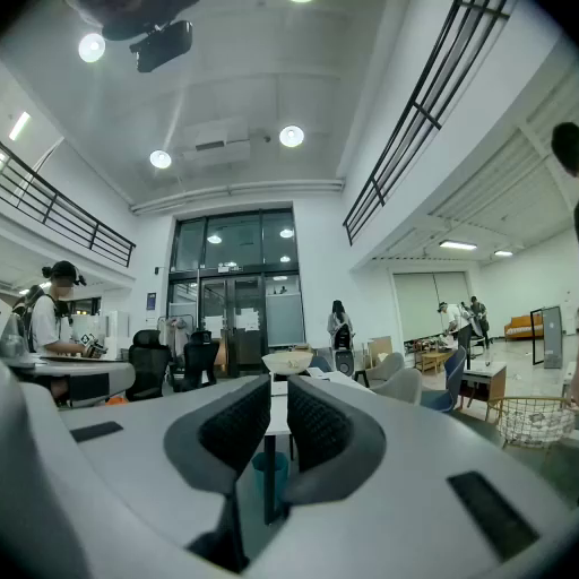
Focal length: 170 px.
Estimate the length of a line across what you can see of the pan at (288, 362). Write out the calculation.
Physical size ≈ 23.5 cm
Edges: (265, 363), (309, 363)
Size in the image = 309 - 265 = 44 px
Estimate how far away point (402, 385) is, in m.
0.881
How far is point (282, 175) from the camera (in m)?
4.126
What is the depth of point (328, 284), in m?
3.752
